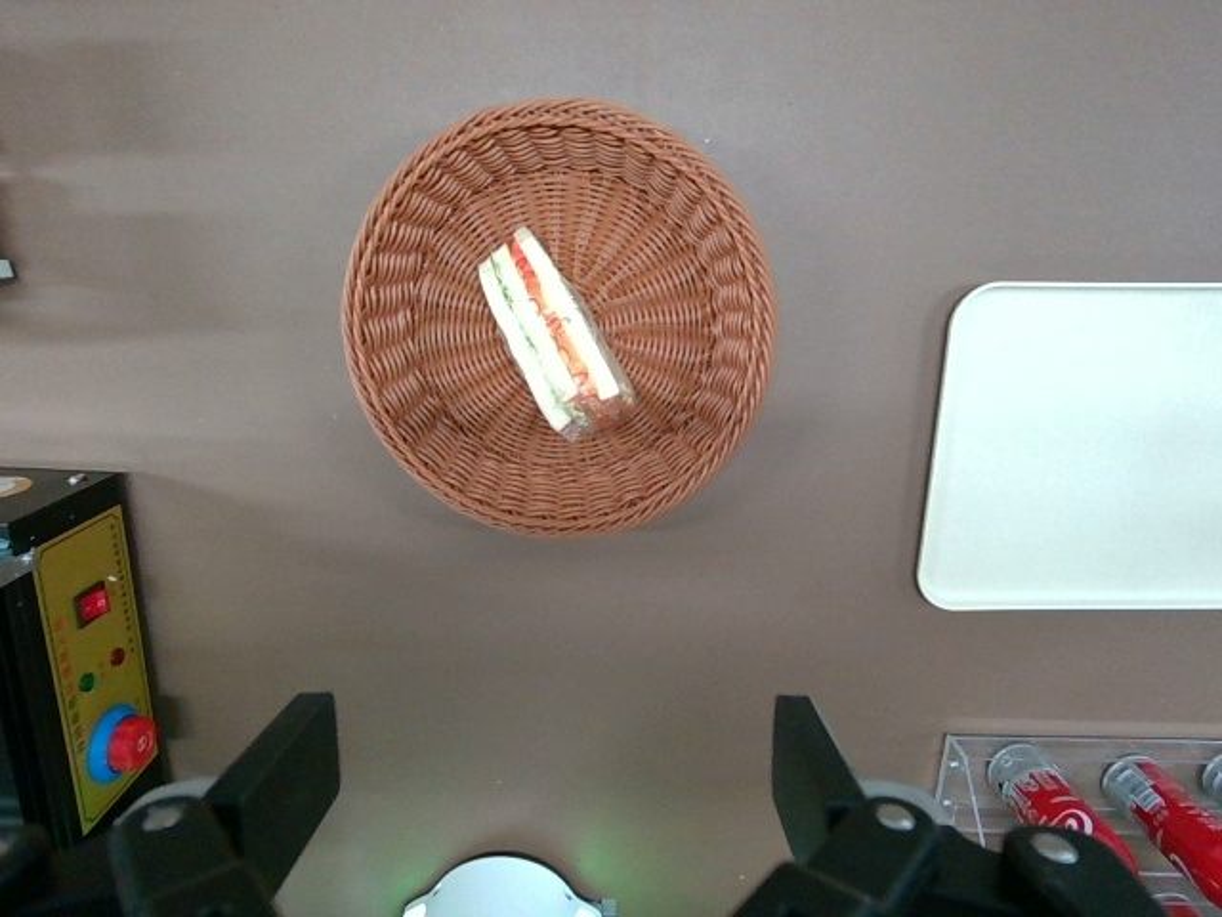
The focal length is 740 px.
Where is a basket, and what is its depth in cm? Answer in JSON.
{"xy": [411, 287], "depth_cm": 53.5}
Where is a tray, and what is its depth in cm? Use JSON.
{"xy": [1077, 449], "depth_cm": 58.4}
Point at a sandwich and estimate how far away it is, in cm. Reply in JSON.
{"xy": [552, 331], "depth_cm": 46.4}
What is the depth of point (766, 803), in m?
0.679
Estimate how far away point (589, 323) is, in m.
0.478
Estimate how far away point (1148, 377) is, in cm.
56.8
